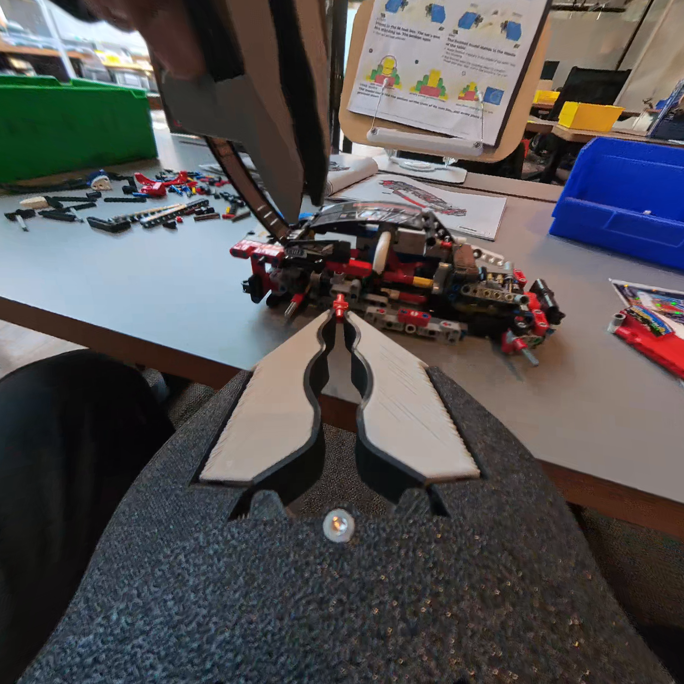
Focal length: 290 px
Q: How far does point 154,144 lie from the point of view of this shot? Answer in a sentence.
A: The depth of point 154,144 is 54.3 centimeters.
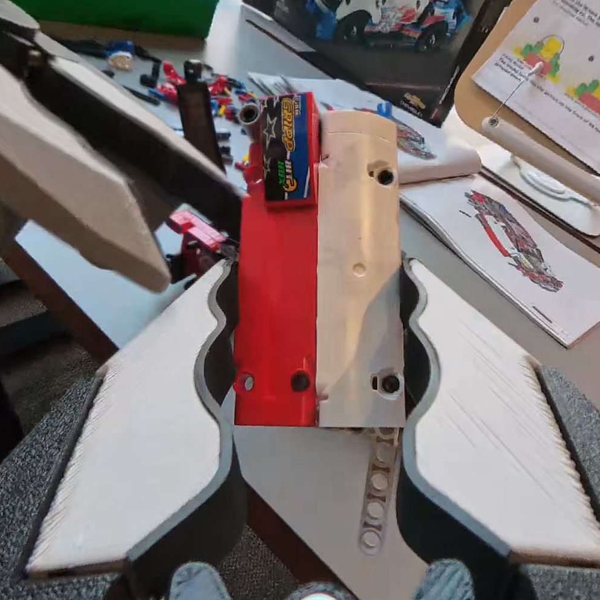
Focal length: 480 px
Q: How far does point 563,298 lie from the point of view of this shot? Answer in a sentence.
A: The depth of point 563,298 is 48.9 centimeters.
